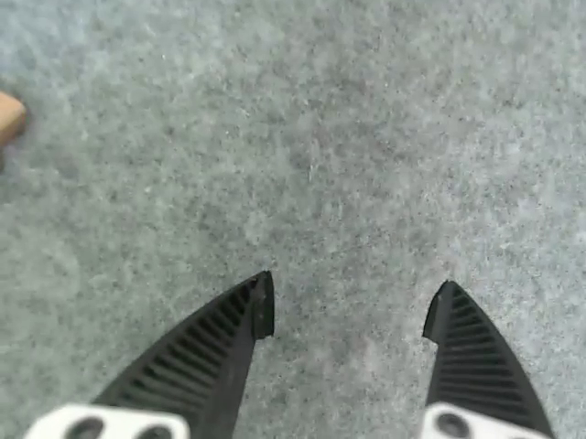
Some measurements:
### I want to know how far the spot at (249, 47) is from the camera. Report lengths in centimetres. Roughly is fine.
approx. 14 centimetres

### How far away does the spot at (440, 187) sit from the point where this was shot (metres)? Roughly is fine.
approx. 0.16 metres

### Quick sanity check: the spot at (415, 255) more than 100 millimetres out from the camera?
yes

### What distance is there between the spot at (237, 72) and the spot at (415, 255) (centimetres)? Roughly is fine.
approx. 9 centimetres

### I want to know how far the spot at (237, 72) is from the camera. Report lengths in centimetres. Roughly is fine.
approx. 14 centimetres

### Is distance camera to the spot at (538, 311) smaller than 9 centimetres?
no

